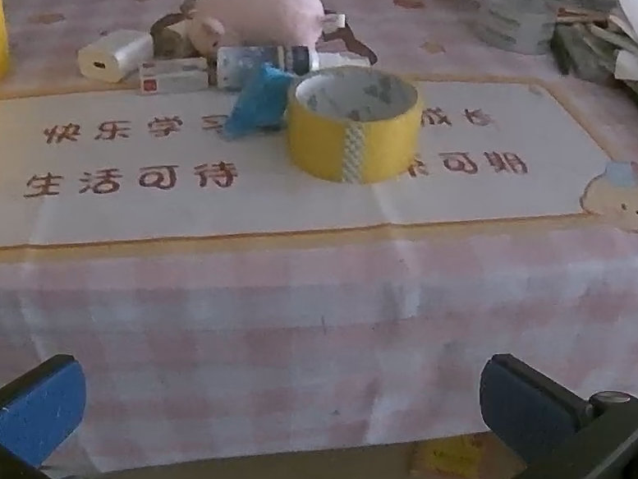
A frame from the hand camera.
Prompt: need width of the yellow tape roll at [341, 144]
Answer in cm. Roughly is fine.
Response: 8

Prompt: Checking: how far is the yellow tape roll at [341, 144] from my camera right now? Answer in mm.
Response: 364

